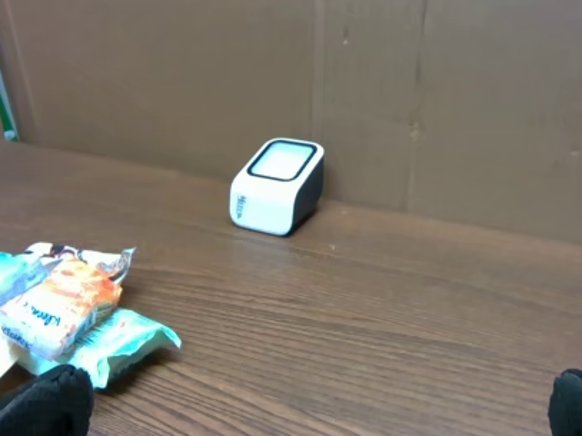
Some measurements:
Of the surface at (438, 100) and the surface at (425, 372), the camera is farther from the surface at (438, 100).
Between the surface at (179, 157) and the surface at (449, 249), the more distant from the lens is the surface at (179, 157).
From the viewpoint of this photo, the surface at (532, 258) is 51.5 centimetres away.
In camera coordinates, the surface at (419, 85) has a depth of 56.9 centimetres.
Judging by eye, the surface at (482, 87) is 53.4 centimetres from the camera.
